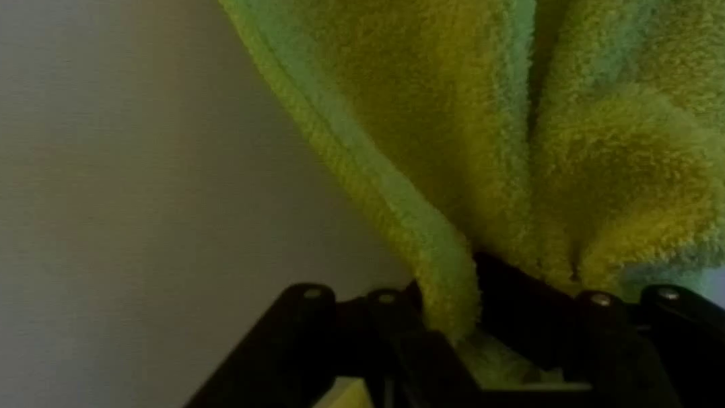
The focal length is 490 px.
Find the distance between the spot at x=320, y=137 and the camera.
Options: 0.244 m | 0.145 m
0.145 m
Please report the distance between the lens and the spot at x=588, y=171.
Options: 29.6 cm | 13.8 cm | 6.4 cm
13.8 cm
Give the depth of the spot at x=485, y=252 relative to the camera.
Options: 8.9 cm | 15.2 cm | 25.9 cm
15.2 cm
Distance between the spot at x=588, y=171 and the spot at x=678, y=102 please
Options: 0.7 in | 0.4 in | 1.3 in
1.3 in
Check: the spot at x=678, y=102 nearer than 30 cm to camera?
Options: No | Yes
Yes
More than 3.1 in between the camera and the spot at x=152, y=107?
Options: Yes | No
Yes
